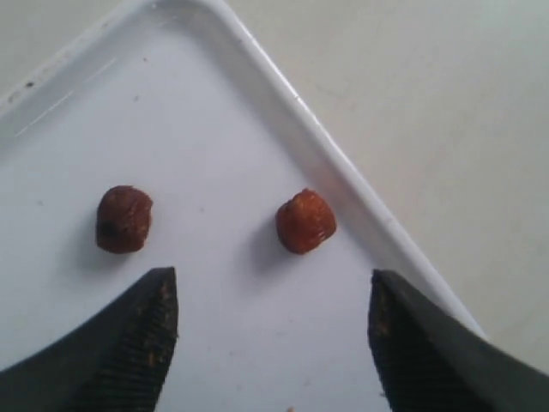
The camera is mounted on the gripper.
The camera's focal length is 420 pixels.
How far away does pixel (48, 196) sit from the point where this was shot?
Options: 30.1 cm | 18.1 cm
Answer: 18.1 cm
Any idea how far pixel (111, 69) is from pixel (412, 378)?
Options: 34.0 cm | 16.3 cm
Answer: 16.3 cm
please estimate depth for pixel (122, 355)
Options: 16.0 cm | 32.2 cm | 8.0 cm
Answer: 8.0 cm
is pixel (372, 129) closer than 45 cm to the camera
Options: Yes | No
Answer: Yes
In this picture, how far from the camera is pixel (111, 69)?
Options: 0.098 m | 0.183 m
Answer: 0.183 m
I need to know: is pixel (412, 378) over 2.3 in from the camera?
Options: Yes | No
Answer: Yes
